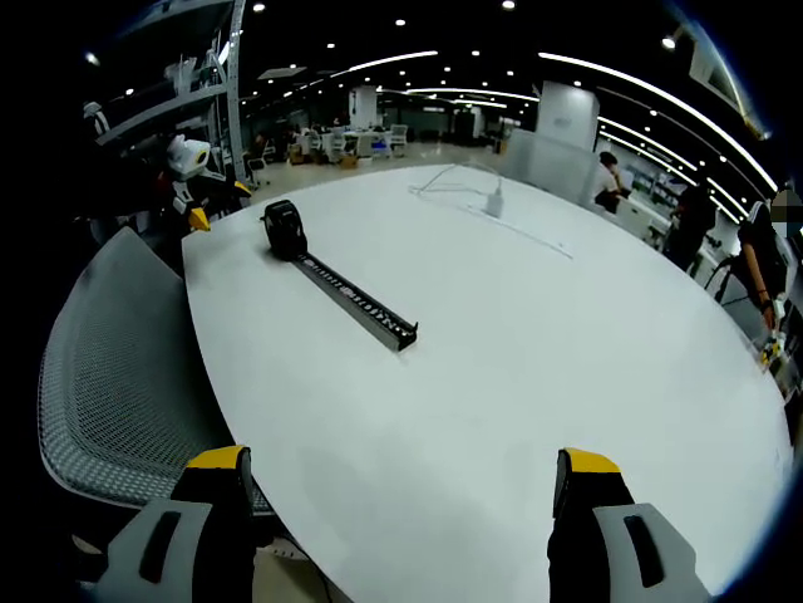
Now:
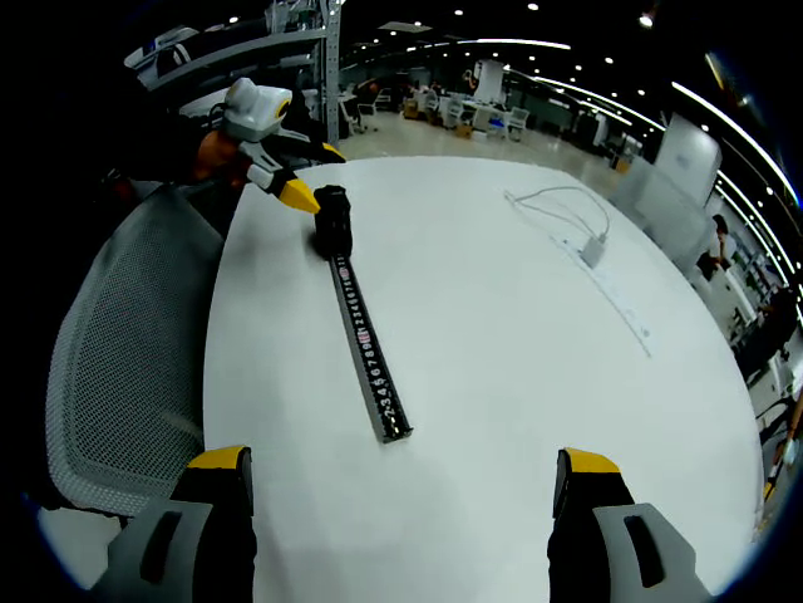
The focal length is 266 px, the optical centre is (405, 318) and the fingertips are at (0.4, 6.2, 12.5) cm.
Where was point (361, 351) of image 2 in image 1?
[351, 299]
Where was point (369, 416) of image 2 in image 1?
[377, 339]
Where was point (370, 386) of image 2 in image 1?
[369, 316]
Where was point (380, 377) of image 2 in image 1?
[373, 308]
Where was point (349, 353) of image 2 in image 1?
[339, 308]
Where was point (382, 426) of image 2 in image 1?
[392, 337]
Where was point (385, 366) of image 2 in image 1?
[374, 301]
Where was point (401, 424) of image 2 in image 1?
[406, 329]
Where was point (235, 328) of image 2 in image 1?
[224, 326]
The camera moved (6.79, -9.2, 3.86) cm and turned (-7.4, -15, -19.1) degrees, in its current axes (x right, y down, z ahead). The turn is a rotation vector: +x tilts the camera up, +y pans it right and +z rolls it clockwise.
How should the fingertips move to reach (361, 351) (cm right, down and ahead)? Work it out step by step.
Same point in image 1: (351, 299)
Lens distortion: small
Corrected for the turn = (351, 299) rotated by (7.4, 15, 19.1) degrees = (435, 260)
Parallax in y = 260 - 351 = -91 px
Pixels from centre = 260 - 318 = -58 px
Depth = (focal length * move down - pixels from centre * move ahead) / parallax = (266 * (-9.2) - (-58) * 3.86) / (-91) = (-2447.2 - (-223.88)) / (-91) = -2223.32 / (-91) = 24.4 cm
Right of the camera = (x - centre x) * depth / focal length = (361 - 405) * 24.4 / 266 = -4.0 cm
Down from the camera = (y - centre y) * depth / focal length = (351 - 318) * 24.4 / 266 = 3.0 cm
Offset = (right, down, depth) - fingertips = (-4.0, 3.0, 24.4) - (0.4, 6.2, 12.5) = (-4.4, -3.2, 11.9) cm
Would closing now pinch that exact spot? no
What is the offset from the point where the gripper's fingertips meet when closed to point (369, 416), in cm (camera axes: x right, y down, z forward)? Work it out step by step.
Same point in image 1: (377, 339)
Lens distortion: small
Corrected for the turn = (377, 339) rotated by (7.4, 15, 19.1) degrees = (446, 306)
Parallax in y = 306 - 416 = -110 px
Pixels from centre = 306 - 318 = -12 px
Depth = (focal length * move down - pixels from centre * move ahead) / parallax = (266 * (-9.2) - (-12) * 3.86) / (-110) = (-2447.2 - (-46.32)) / (-110) = -2400.88 / (-110) = 21.8 cm
Right of the camera ≈ -3.1 cm
Down from the camera ≈ 8.5 cm
Offset = (right, down, depth) - fingertips = (-3.1, 8.5, 21.8) - (0.4, 6.2, 12.5) = (-3.5, 2.3, 9.3) cm
Would closing now pinch that exact spot? no
